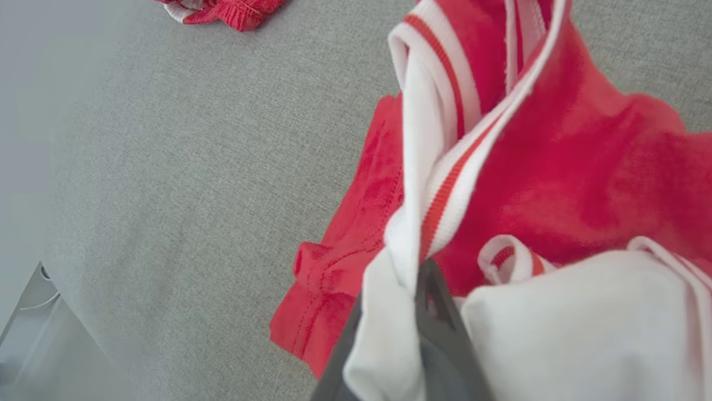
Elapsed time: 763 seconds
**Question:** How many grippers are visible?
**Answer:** One gripper

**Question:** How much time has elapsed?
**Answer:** The elapsed time is 763 seconds.

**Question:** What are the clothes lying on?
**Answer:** A grey fabric surface

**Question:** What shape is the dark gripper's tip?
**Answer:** The dark gripper narrows to a tapered tip.

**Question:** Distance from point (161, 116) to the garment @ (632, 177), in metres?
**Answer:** 0.302

